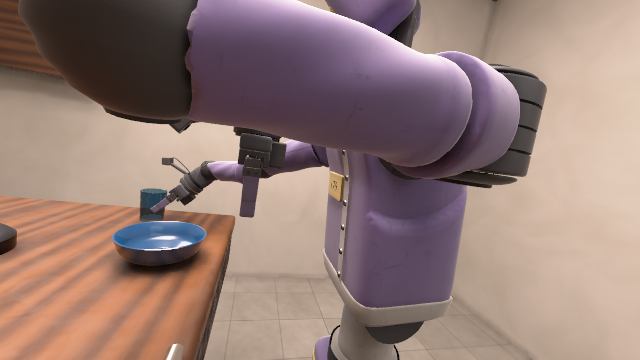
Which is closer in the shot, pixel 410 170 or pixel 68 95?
pixel 410 170

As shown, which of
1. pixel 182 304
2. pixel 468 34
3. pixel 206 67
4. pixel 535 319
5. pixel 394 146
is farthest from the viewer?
pixel 468 34

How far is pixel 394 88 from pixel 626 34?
2216 mm

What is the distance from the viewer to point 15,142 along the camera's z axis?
1527 millimetres

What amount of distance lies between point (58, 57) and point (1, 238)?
63.2cm

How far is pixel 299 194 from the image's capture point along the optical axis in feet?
6.64

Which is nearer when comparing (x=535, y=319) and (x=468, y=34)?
(x=535, y=319)

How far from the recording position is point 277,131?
14.1 cm

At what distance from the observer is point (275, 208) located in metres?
1.99

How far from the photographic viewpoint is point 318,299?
186.3cm

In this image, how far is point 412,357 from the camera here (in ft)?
4.73

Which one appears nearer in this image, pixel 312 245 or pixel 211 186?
pixel 211 186

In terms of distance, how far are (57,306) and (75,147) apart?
5.901 ft

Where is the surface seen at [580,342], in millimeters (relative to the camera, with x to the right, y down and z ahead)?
(1479, 923, 1383)

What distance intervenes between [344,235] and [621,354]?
75.30 inches

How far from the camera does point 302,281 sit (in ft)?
6.83

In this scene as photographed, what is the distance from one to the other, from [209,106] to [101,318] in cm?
41.5

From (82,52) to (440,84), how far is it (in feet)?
0.54

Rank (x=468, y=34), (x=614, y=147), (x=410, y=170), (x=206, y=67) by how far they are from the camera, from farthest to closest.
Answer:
1. (x=468, y=34)
2. (x=614, y=147)
3. (x=410, y=170)
4. (x=206, y=67)

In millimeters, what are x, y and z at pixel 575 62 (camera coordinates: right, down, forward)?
(1650, -759, 1572)

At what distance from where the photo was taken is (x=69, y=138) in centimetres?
159.1

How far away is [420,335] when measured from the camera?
1.65 meters

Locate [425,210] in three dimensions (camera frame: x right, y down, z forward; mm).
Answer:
(134, 39, 309)
